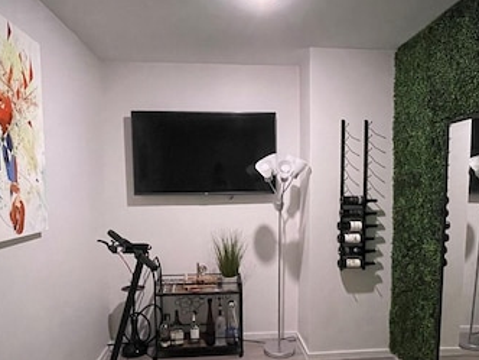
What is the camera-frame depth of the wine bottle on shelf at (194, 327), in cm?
318.9
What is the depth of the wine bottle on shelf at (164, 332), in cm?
320.1
